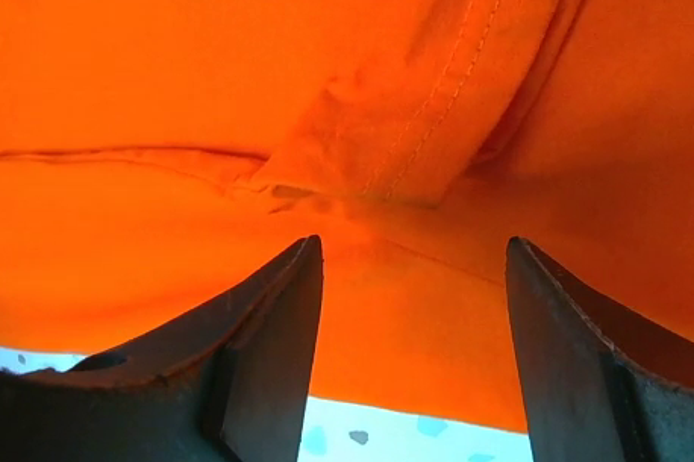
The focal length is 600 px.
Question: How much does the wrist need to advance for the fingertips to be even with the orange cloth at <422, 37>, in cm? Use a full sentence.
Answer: Along the gripper's pointing direction, the orange cloth at <422, 37> lies ahead of the fingertips by 4.6 centimeters.

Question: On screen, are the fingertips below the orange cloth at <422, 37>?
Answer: Yes.

